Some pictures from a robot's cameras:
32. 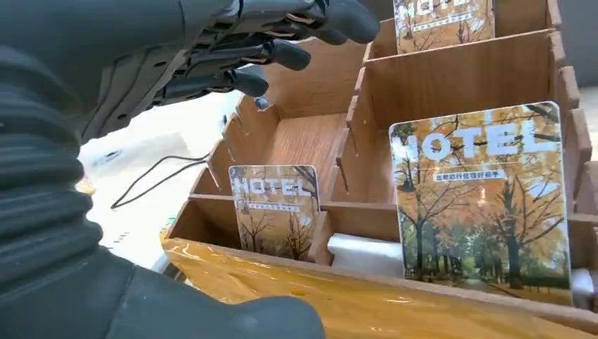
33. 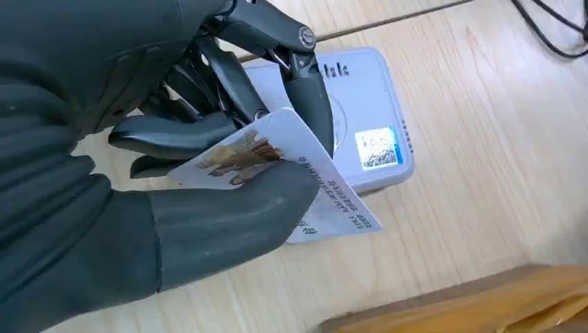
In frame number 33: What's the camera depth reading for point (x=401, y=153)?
19.3 centimeters
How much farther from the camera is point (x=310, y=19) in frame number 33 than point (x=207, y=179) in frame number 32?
3.7 centimeters
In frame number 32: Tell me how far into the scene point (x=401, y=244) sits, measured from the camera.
11.5 centimeters
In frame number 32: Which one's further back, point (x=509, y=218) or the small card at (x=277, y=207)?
the small card at (x=277, y=207)
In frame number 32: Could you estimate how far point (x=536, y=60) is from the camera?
14.6 centimeters
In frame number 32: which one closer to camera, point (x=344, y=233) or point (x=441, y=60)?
point (x=344, y=233)
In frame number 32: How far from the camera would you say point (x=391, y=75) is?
17.8 centimeters
